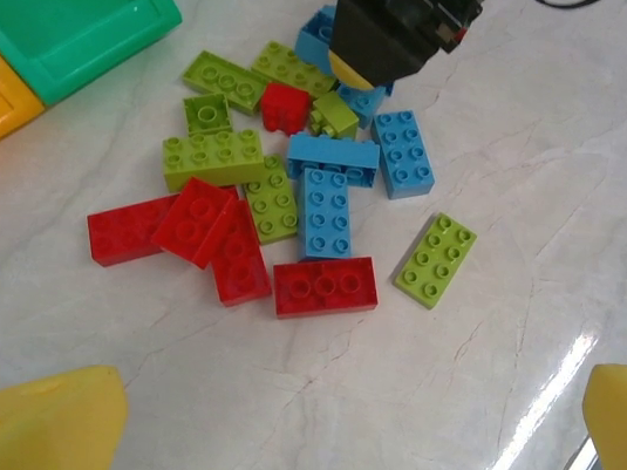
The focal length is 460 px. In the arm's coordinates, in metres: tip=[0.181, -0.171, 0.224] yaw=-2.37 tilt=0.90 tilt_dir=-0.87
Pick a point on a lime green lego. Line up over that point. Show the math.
Lime green lego: at (444, 246)
Going straight down, the gripper lands at: (320, 417)
Gap right in the image ~ 0.083 m
Gap up in the image ~ 0.110 m
Image right, in the arm's axes = (cos(yaw), sin(yaw)) = (cos(-2.37), sin(-2.37)) = (-0.717, -0.697)
Image up, in the arm's axes = (-sin(yaw), cos(yaw)) = (0.697, -0.717)
Move = gap right * image right + gap up * image up = 0.083 * (-0.717, -0.697) + 0.110 * (0.697, -0.717) = (0.017, -0.137) m
Target = tip + move = (0.181, -0.171) + (0.017, -0.137) = (0.198, -0.308) m
Distance to move = sqrt(0.017**2 + (-0.137)**2) = 0.138 m
Lined up before the move (within 0.02 m)? 0.138 >= 0.02, so no
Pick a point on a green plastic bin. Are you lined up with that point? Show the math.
Green plastic bin: at (74, 2)
Going straight down, the gripper lands at: (320, 417)
Gap right in the image ~ -0.217 m
Gap up in the image ~ 0.319 m
Image right, in the arm's axes = (cos(yaw), sin(yaw)) = (cos(-2.37), sin(-2.37)) = (-0.717, -0.697)
Image up, in the arm's axes = (-sin(yaw), cos(yaw)) = (0.697, -0.717)
Move = gap right * image right + gap up * image up = -0.217 * (-0.717, -0.697) + 0.319 * (0.697, -0.717) = (0.378, -0.077) m
Target = tip + move = (0.181, -0.171) + (0.378, -0.077) = (0.559, -0.248) m
Distance to move = sqrt(0.378**2 + (-0.077)**2) = 0.386 m
Lined up (within 0.02 m)? 0.386 >= 0.02, so no
